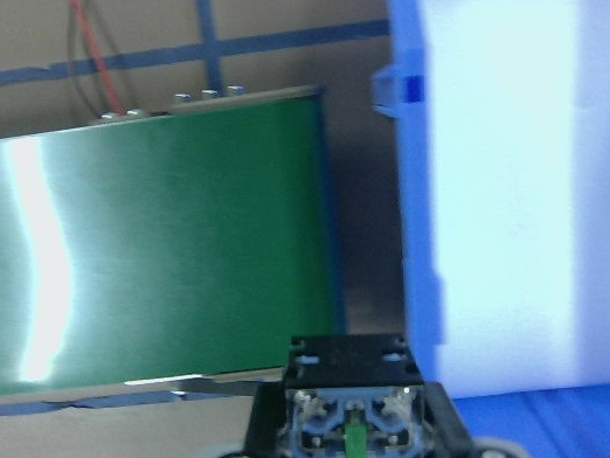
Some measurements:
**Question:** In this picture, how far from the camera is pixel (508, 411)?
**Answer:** 34.5 centimeters

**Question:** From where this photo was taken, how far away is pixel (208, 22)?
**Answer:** 33.8 centimeters

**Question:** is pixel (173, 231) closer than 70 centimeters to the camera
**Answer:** yes

